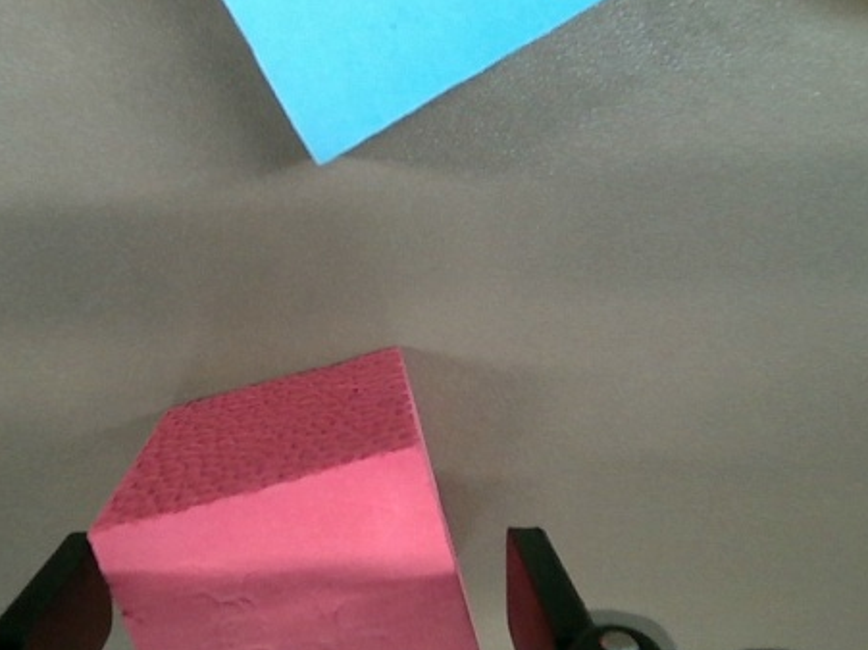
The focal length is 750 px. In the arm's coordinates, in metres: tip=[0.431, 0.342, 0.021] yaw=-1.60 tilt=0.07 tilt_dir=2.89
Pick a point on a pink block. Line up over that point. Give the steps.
Pink block: at (272, 543)
Going straight down, the gripper lands at: (307, 548)
Offset right in the image ≈ -0.003 m
Offset up in the image ≈ 0.021 m
Image right, in the arm's axes = (cos(yaw), sin(yaw)) = (cos(-1.60), sin(-1.60)) = (-0.029, -1.000)
Image up, in the arm's axes = (-sin(yaw), cos(yaw)) = (1.000, -0.029)
Move = offset right × image right + offset up × image up = -0.003 × (-0.029, -1.000) + 0.021 × (1.000, -0.029) = (0.021, 0.002) m
New position = tip + move = (0.431, 0.342) + (0.021, 0.002) = (0.452, 0.344) m
Distance to move = √(0.021² + 0.002²) = 0.021 m
Lined up already (within 0.02 m)? 0.021 ≥ 0.02, so no
